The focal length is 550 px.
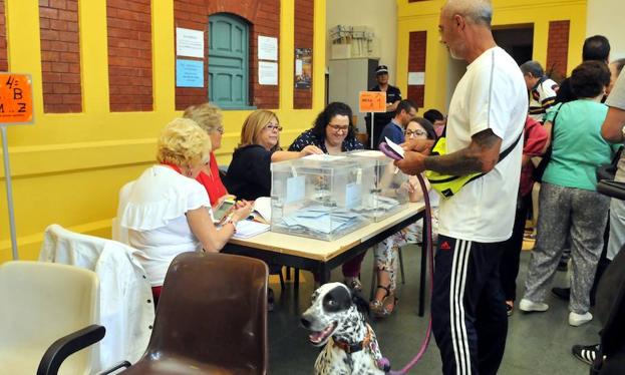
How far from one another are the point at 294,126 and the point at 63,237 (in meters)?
4.74

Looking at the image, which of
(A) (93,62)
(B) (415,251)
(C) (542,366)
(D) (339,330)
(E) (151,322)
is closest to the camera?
(D) (339,330)

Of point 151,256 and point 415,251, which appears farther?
point 415,251

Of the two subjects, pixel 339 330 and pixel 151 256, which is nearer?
pixel 339 330

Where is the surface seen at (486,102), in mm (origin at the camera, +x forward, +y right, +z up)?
(2006, 638, 312)

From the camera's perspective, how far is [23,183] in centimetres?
396

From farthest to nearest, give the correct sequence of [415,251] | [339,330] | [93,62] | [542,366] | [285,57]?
[285,57] > [415,251] > [93,62] > [542,366] > [339,330]

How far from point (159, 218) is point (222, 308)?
0.64 meters

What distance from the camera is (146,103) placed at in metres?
4.96

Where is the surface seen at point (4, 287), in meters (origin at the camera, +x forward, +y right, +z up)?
(2.04, -1.15, -0.37)

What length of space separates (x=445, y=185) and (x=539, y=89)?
3.24 metres

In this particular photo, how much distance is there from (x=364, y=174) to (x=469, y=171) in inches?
40.5

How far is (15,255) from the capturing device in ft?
10.5

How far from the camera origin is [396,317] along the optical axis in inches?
146

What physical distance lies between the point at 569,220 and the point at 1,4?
4097mm

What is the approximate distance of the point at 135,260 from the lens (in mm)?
2266

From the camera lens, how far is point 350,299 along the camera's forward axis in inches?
80.0

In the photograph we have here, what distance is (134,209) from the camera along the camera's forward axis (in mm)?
2480

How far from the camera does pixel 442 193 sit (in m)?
2.21

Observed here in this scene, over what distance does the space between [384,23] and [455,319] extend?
9.75m

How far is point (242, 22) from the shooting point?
19.7ft

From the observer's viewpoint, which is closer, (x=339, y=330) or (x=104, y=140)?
(x=339, y=330)

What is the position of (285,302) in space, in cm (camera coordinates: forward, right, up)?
(393, -20, -83)
